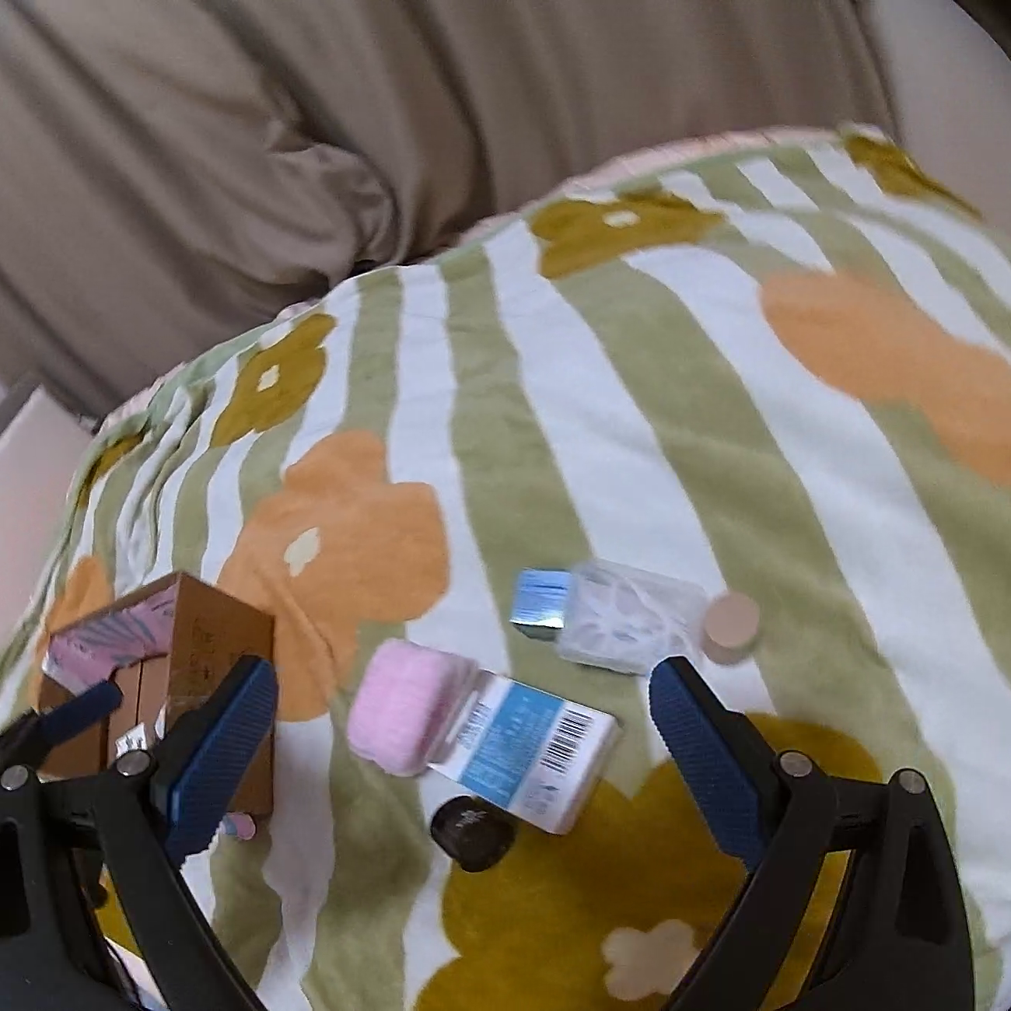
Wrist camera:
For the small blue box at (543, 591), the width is 0.03 m.
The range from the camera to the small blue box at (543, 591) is 0.26 m.
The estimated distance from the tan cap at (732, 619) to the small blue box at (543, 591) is 0.11 m.
